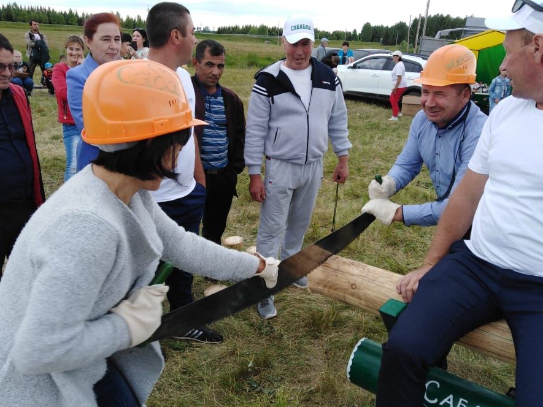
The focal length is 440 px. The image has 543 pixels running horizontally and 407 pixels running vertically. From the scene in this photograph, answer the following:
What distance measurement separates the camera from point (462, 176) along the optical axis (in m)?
2.70

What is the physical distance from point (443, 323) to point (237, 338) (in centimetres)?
186

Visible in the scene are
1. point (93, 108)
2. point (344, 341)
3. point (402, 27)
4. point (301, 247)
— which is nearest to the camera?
point (93, 108)

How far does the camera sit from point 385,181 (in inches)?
121

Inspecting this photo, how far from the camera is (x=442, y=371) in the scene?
211 centimetres

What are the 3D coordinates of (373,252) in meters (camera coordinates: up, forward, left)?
(-0.53, 4.82, -1.11)

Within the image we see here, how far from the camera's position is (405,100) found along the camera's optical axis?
491 inches

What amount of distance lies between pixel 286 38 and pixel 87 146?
1.71m

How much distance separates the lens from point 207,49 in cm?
358

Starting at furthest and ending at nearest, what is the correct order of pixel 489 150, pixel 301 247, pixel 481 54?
pixel 481 54, pixel 301 247, pixel 489 150

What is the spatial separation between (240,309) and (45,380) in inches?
46.3

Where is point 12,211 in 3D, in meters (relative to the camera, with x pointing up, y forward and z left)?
(-0.05, 2.90, 1.77)

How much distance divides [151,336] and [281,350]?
191cm

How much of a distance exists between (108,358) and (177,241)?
53cm

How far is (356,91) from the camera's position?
1459cm

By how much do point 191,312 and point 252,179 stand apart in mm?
1726

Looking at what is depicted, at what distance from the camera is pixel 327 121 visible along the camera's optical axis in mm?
3719

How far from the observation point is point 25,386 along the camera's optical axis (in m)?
1.27

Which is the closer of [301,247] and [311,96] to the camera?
[311,96]

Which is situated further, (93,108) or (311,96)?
(311,96)

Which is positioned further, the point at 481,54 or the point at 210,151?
the point at 481,54

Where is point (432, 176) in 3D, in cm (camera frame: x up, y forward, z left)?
(19, 302, -110)

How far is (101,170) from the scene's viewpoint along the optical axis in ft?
4.56
